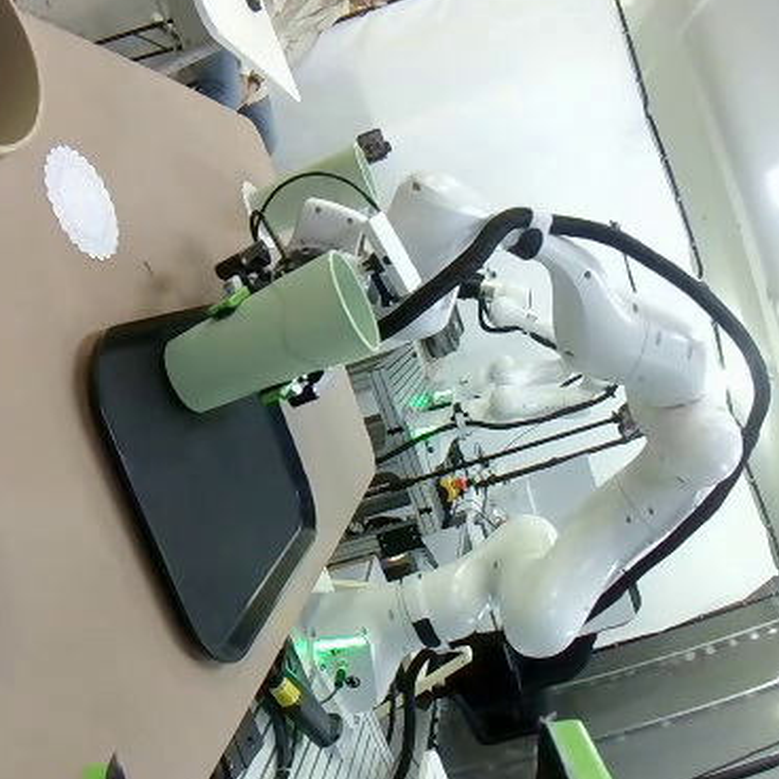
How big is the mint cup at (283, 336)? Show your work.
Physical span ≈ 16.6 cm
Opposite edges: (177, 390), (364, 297)
Span in the image = √((364 − 177)² + (390 − 297)²) = 209 px
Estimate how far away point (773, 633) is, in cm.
360.2
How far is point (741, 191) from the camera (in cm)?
337.5
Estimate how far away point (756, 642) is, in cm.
359.6
